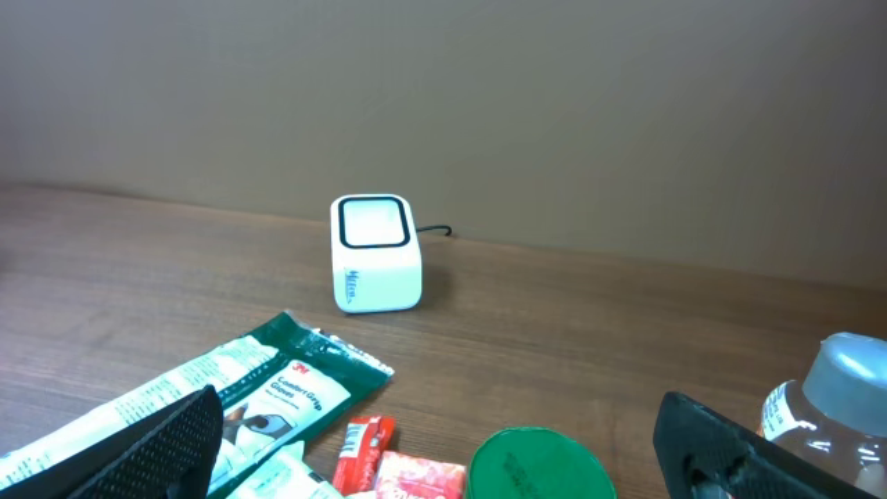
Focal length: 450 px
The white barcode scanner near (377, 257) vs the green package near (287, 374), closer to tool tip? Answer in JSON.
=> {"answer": "green package"}
